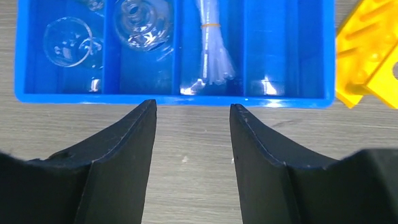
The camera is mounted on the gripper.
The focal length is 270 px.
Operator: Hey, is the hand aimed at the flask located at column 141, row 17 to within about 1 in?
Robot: Nope.
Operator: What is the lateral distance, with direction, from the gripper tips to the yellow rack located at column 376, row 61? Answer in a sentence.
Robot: Taken left-right from the claw, the yellow rack located at column 376, row 61 is located 8.0 in to the right.
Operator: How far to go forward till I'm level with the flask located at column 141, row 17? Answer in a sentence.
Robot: The along-axis distance from the fingertips to the flask located at column 141, row 17 works out to 6.1 in.
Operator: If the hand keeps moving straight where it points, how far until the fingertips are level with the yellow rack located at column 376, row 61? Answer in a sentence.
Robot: Ignoring sideways offset, the yellow rack located at column 376, row 61 is ahead of the fingertips along the tool axis by 4.8 in.
